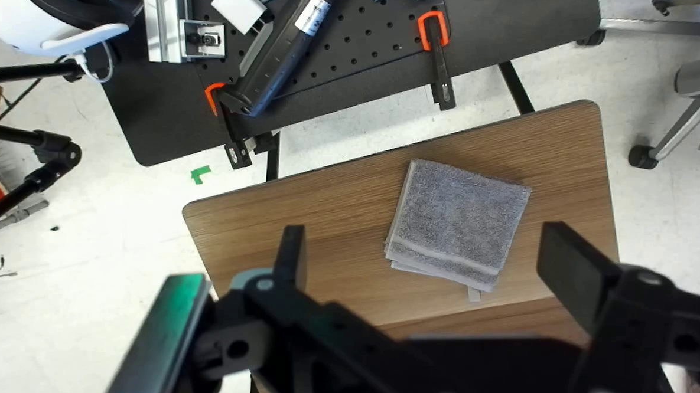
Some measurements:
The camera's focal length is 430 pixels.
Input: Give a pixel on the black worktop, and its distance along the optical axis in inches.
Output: (523,25), 19.4 in
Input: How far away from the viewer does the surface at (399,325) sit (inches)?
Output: approx. 29.3 in
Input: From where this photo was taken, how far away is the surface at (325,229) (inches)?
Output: approx. 27.4 in
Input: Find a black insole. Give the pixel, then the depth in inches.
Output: The camera can't see the black insole from here.
